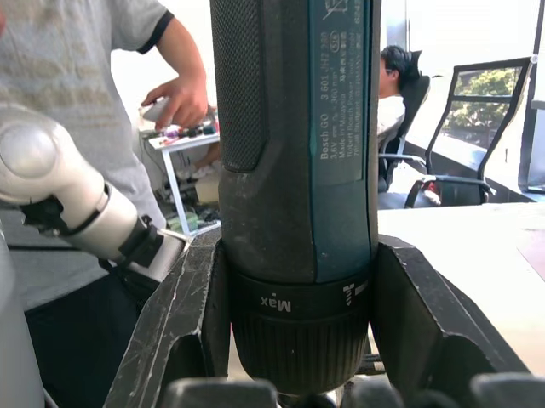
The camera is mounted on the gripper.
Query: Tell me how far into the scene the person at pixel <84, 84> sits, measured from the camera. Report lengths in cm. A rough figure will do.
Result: 51
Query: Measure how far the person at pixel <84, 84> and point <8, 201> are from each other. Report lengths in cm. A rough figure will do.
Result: 35
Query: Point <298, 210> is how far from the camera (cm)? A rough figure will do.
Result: 7
